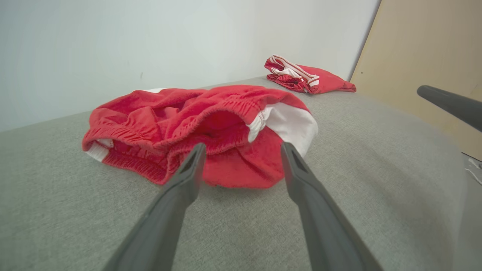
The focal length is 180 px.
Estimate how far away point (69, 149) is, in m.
0.197
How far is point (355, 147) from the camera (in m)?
0.278
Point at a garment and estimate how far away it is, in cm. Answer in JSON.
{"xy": [302, 78], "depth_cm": 41.5}
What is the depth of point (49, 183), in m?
0.159
